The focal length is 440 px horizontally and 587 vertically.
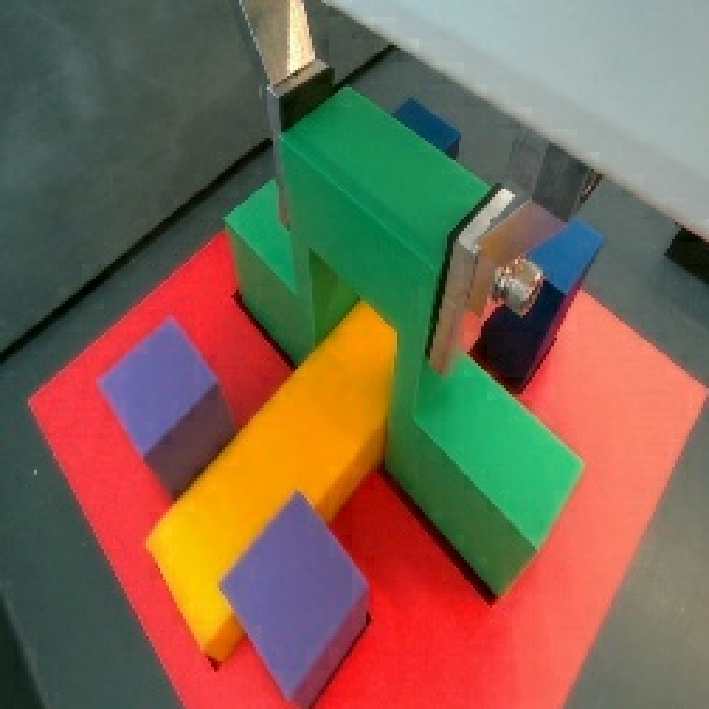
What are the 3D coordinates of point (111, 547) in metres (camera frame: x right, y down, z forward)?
(-0.100, 0.059, 0.176)

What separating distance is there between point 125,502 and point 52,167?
0.648 ft

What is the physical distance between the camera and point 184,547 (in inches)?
5.87

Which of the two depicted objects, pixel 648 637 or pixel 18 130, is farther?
pixel 18 130

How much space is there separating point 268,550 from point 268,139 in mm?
308

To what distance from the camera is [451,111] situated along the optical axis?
15.15 inches

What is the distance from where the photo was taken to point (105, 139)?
11.69 inches

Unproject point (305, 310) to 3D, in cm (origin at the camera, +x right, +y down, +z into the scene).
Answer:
(-2.1, -1.4, 18.5)

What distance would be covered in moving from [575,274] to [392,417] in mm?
79

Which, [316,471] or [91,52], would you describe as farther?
[91,52]

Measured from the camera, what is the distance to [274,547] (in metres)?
0.12

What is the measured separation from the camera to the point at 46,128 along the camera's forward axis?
0.28 m

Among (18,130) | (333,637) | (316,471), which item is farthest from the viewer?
(18,130)

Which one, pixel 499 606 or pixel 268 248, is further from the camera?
pixel 268 248

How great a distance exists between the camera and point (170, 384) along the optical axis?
14.7 centimetres

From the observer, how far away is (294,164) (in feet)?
0.46

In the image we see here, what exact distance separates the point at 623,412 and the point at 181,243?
28.8cm

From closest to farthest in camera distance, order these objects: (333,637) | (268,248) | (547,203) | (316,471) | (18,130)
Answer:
(547,203) < (333,637) < (316,471) < (268,248) < (18,130)

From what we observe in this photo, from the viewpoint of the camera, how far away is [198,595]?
0.468 feet

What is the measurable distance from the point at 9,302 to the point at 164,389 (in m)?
0.20

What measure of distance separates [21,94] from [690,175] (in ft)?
1.14

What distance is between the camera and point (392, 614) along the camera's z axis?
168 millimetres

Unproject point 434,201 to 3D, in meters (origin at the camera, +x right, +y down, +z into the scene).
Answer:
(0.023, -0.033, 0.127)
